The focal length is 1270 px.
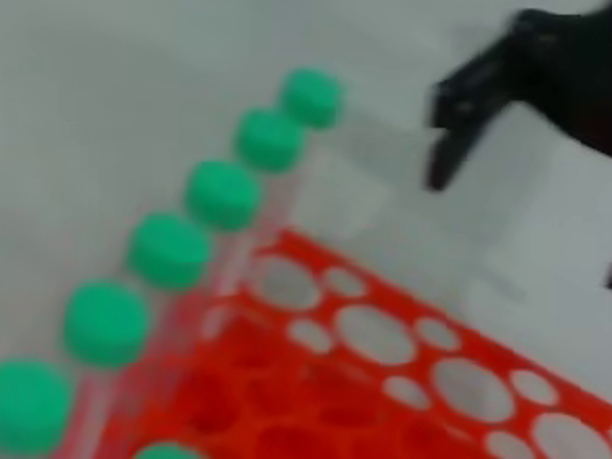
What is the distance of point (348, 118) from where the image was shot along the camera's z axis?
0.649 metres

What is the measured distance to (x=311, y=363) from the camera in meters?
0.418

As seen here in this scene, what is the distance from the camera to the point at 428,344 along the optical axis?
1.470 feet

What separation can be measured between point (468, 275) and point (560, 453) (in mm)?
115

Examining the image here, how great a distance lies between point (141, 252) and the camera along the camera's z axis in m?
0.333

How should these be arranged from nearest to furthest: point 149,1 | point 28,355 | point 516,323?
point 28,355 < point 516,323 < point 149,1

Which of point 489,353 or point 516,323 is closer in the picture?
point 489,353

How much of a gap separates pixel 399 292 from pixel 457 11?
36.8 cm

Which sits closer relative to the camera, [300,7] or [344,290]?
[344,290]

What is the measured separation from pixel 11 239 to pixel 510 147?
299mm

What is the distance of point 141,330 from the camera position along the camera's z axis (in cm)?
30.6

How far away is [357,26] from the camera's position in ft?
2.391

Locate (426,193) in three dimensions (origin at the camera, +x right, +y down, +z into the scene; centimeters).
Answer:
(5.7, -1.7, 62.1)

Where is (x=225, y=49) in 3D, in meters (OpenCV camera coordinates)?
(-0.041, -0.093, 0.656)

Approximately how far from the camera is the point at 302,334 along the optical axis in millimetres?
429

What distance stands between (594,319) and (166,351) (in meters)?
0.271

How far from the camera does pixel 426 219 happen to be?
23.83 inches

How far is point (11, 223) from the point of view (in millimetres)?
494

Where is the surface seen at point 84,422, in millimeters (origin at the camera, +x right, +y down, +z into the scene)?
(-56, 49, 321)

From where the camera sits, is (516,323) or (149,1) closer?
(516,323)

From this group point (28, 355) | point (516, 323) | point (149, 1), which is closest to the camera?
point (28, 355)

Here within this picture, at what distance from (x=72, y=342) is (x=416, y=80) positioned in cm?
43.2

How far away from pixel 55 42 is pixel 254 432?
0.939 ft
